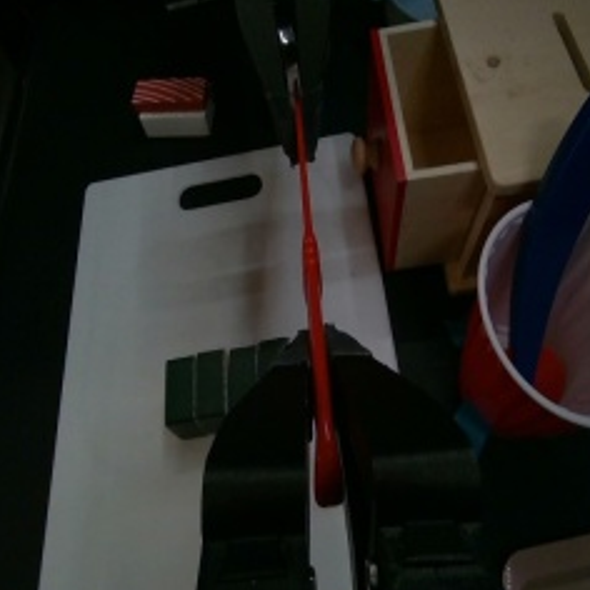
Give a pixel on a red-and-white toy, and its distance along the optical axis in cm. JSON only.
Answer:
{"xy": [166, 101], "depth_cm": 37.3}

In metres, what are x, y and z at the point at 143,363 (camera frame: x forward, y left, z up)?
(0.319, 0.123, -0.042)

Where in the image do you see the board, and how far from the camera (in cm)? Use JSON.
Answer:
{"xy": [141, 281], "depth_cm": 34.3}

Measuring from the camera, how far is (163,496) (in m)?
0.28

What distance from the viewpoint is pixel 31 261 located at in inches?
14.21

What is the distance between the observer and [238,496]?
0.232 feet

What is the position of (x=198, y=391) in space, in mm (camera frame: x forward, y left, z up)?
(270, 66, -50)

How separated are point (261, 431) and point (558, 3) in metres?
0.30

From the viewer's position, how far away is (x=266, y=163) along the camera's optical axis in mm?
372

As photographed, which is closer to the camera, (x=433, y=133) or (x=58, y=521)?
(x=58, y=521)

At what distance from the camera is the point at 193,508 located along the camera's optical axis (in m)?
0.28

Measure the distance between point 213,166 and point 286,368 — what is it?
303 millimetres

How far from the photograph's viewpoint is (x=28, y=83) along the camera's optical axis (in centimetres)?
44.0

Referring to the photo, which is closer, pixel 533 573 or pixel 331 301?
pixel 533 573

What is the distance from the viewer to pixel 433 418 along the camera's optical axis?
0.262ft

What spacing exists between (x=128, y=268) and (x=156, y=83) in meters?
0.14

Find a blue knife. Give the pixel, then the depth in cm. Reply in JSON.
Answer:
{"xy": [568, 193], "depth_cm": 19.5}

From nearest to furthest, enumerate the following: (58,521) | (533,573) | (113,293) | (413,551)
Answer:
(413,551)
(533,573)
(58,521)
(113,293)

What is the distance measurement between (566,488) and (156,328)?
0.32 m

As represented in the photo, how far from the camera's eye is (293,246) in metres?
0.34
